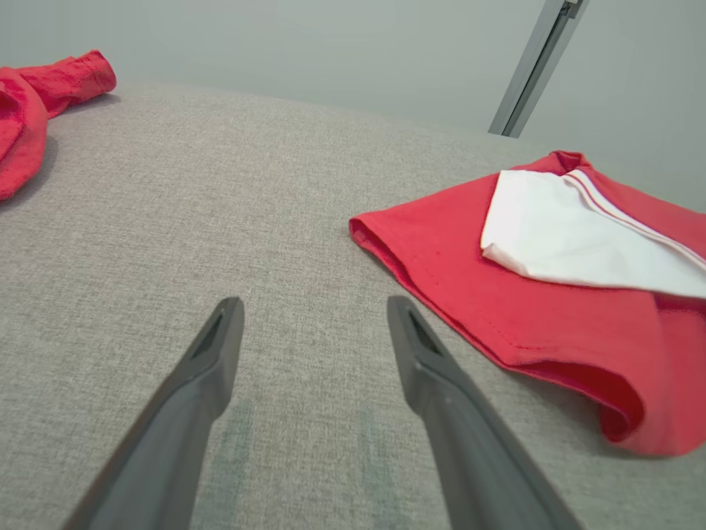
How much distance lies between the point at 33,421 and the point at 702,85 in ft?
3.213

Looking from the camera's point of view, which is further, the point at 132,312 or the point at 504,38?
the point at 504,38

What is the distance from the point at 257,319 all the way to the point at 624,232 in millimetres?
222

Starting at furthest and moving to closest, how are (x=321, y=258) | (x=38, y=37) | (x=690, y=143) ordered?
(x=690, y=143)
(x=38, y=37)
(x=321, y=258)

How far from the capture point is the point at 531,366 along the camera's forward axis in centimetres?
15.6

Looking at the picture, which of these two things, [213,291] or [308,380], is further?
[213,291]

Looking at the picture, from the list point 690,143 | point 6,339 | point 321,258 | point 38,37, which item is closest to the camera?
point 6,339

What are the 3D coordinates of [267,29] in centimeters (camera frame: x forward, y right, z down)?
(58.6, -14.0, -38.5)

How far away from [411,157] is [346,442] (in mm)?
235

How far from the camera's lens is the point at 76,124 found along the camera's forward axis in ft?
0.857

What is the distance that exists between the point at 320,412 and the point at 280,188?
0.485ft

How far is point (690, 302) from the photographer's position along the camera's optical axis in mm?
186

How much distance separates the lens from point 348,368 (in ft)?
0.488

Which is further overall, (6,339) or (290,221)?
(290,221)

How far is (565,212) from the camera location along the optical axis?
9.71 inches

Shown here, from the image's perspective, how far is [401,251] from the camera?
189 mm

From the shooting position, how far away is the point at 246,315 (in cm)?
15.7

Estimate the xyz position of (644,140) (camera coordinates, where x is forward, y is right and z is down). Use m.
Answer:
(0.720, 0.559, -0.239)

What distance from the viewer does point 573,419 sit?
0.154 m

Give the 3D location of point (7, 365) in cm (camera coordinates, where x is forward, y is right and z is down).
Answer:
(12.1, -13.2, 3.8)

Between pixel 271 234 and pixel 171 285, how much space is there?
0.060 m

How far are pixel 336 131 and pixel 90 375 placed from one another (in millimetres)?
270

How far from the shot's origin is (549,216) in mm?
242
